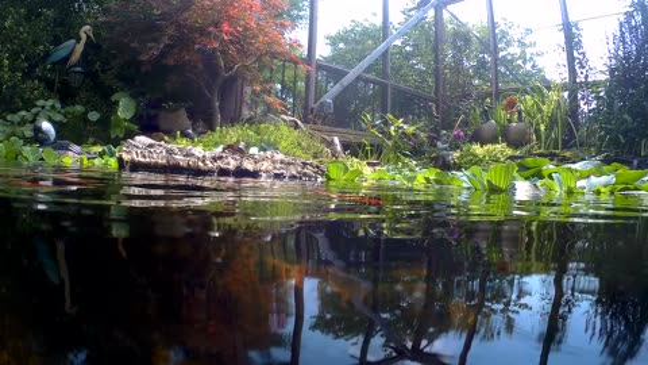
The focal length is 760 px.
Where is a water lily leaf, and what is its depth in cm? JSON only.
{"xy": [585, 165], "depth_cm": 416.3}
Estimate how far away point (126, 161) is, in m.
4.021
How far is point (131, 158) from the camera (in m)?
4.030
